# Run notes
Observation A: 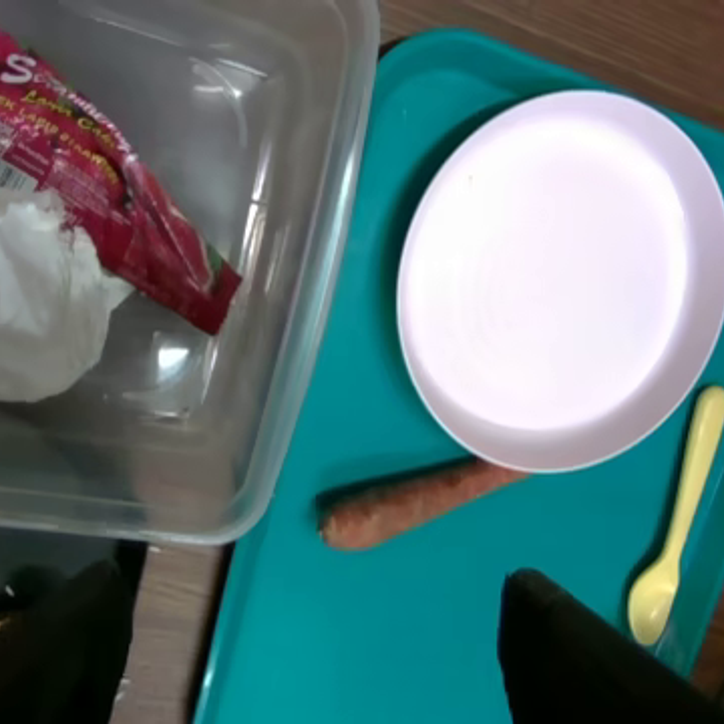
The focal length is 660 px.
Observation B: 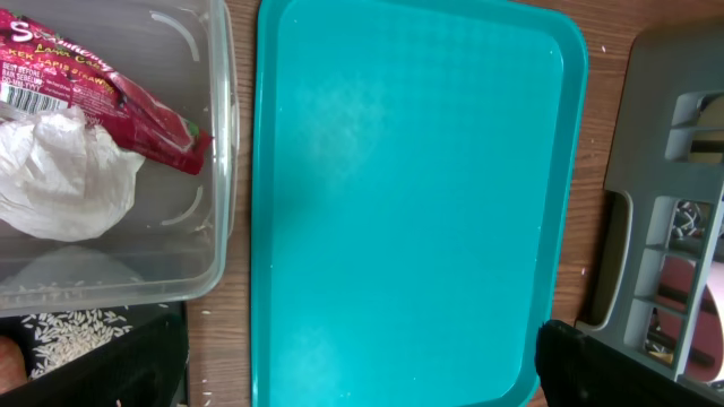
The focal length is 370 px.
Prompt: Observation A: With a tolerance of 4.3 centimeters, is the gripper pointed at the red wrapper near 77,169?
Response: no

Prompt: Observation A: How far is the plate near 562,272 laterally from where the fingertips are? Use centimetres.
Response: 12.7 centimeters to the right

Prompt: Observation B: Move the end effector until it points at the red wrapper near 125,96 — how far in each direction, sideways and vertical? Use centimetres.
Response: 14.9 centimeters to the left, 3.2 centimeters up

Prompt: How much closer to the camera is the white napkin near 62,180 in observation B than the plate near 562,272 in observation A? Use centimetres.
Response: 12.4 centimeters

